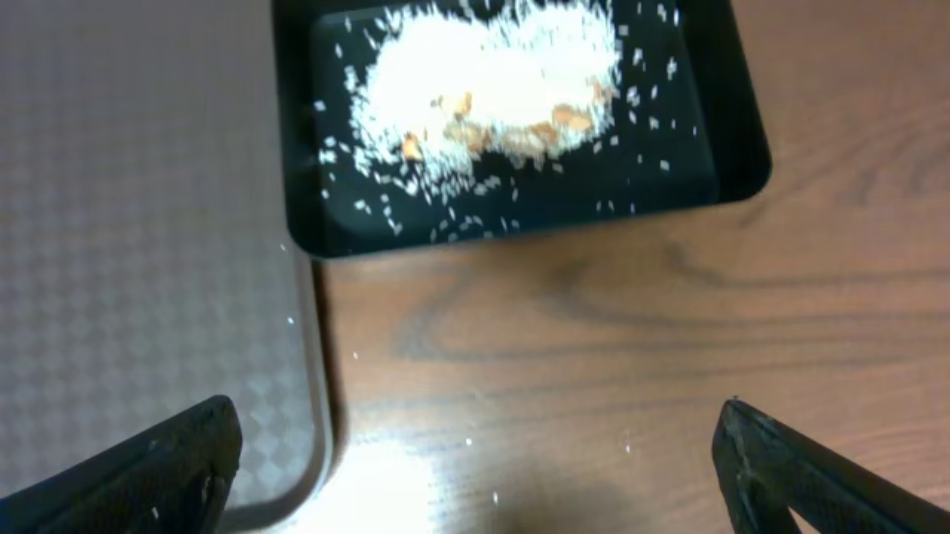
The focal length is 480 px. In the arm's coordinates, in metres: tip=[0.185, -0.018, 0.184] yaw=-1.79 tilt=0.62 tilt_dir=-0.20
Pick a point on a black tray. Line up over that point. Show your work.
Black tray: pixel (615, 184)
Where the gripper would land: (477, 386)
Gap right in the picture ≈ 0.085 m
Gap up in the picture ≈ 0.123 m
Picture right, in the arm's axes = (cos(yaw), sin(yaw)) = (cos(-1.79), sin(-1.79)) = (-0.217, -0.976)
Picture up, in the arm's axes = (-sin(yaw), cos(yaw)) = (0.976, -0.217)
Move = gap right × picture right + gap up × picture up = 0.085 × (-0.217, -0.976) + 0.123 × (0.976, -0.217) = (0.102, -0.110) m
Goal = tip + move = (0.185, -0.018) + (0.102, -0.110) = (0.287, -0.128) m
Distance to move = √(0.102² + (-0.110)²) = 0.150 m
Already lined up (within 0.02 m)? 0.150 ≥ 0.02, so no
